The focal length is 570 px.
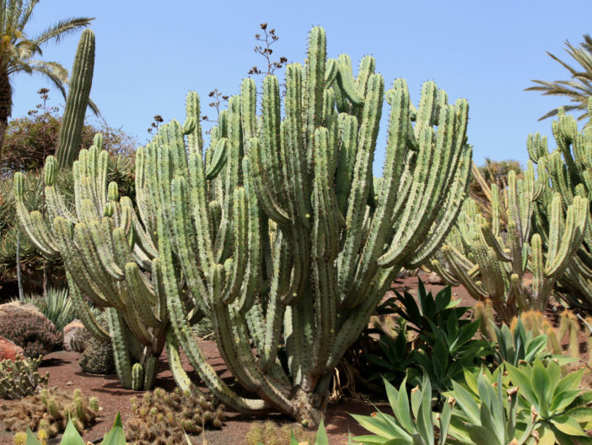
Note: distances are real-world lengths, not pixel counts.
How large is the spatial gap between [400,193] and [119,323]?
3570 mm

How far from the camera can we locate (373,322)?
746 cm

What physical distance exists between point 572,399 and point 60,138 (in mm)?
15407

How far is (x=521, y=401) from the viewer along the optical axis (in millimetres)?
4711

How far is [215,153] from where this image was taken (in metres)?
5.86

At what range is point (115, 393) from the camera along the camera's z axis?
6387mm

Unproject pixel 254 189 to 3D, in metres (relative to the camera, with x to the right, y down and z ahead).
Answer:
(-0.38, -0.30, 5.14)

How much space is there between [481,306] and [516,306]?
12.7 ft

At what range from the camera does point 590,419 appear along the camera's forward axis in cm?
463

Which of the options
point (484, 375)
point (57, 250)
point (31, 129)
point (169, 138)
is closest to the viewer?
point (484, 375)

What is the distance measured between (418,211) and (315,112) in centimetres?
136

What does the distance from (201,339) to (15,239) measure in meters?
5.77

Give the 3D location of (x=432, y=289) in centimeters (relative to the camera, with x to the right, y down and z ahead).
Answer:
(370, 181, 1544)

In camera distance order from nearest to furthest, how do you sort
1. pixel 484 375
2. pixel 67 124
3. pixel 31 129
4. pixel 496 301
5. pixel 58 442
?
pixel 484 375 → pixel 58 442 → pixel 496 301 → pixel 67 124 → pixel 31 129

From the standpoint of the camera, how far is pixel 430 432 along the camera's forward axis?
3.83 meters

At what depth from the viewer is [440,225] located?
5.90 metres

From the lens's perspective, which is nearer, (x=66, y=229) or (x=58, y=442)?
(x=58, y=442)

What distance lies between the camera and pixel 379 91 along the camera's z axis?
18.1ft

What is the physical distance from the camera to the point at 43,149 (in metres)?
24.2

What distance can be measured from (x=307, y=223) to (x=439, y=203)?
135 cm

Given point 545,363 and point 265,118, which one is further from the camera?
point 545,363

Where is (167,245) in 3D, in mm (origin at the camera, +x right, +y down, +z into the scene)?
(-1258, 223, 5566)

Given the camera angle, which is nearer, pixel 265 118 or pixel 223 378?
pixel 265 118
